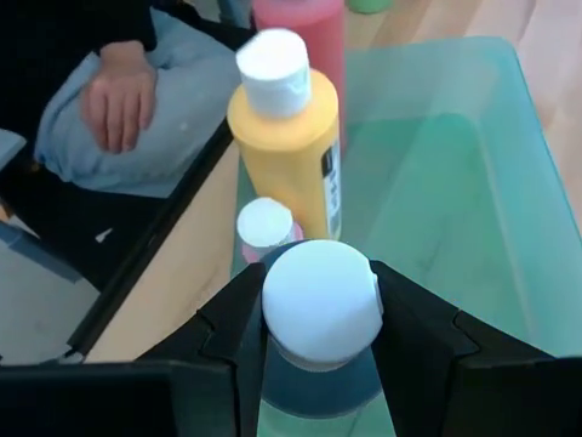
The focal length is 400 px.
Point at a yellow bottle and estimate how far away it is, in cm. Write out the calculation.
Location: (281, 114)
Edge pixels: (233, 134), (338, 134)
Size in pixels = 338 - 233 = 105 px
Real size ≈ 4.6 cm
Distance from the camera = focal length * real size / size in pixels = 400 * 4.6 / 105 = 17.5 cm
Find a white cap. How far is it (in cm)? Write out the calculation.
Location: (273, 62)
Edge pixels: (264, 31), (289, 116)
Size in pixels = sqrt((289 - 264)^2 + (116 - 31)^2) = 89 px
Real size ≈ 3.4 cm
Distance from the camera = focal length * real size / size in pixels = 400 * 3.4 / 89 = 15.3 cm
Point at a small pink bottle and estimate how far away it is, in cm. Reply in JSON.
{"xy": [311, 17], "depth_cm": 19.5}
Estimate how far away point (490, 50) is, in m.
0.271
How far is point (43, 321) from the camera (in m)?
1.211
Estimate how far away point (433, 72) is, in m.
0.301
